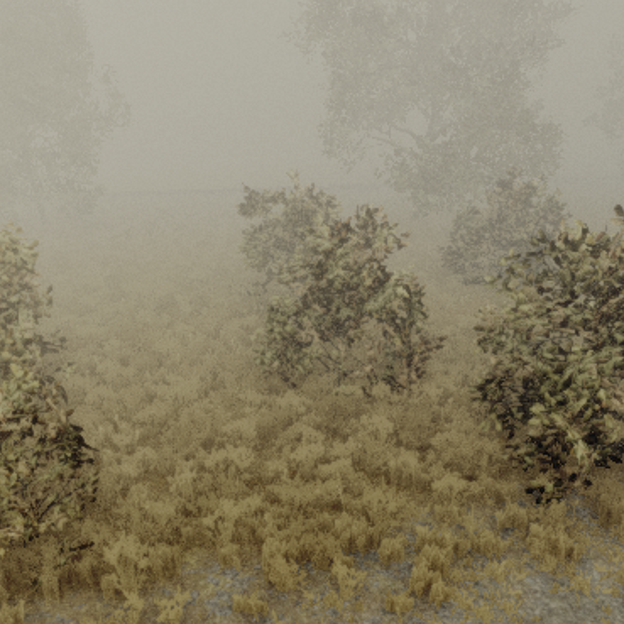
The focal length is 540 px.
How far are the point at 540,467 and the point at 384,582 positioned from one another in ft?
12.3

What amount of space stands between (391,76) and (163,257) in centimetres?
1349

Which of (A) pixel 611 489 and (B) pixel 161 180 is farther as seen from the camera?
(B) pixel 161 180

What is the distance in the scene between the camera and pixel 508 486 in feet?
25.1

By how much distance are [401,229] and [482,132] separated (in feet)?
17.5

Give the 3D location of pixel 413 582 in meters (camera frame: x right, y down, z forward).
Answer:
(1.13, 3.04, 5.83)

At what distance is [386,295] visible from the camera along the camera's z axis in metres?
10.1

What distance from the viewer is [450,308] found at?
1625cm

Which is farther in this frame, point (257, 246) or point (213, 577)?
point (257, 246)

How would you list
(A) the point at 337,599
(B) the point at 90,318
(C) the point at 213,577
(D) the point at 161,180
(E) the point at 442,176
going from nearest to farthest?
(A) the point at 337,599 < (C) the point at 213,577 < (B) the point at 90,318 < (E) the point at 442,176 < (D) the point at 161,180

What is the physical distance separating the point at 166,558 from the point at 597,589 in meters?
4.86

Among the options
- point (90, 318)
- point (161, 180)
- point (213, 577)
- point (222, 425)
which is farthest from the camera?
point (161, 180)

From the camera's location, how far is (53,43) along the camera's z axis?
2599cm

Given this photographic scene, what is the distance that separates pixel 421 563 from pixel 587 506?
2798mm

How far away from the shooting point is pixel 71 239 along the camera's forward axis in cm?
2703

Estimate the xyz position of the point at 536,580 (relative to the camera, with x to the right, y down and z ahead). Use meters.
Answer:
(2.56, 3.11, 6.13)

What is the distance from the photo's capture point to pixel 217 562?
615cm

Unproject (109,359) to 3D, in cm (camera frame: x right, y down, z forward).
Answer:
(-435, 103, 1109)

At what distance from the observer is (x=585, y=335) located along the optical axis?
24.3ft

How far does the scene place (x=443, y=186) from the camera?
26840 mm

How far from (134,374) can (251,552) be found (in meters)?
5.98

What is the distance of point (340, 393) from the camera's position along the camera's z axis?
9557 millimetres

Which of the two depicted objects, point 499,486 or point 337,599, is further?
point 499,486
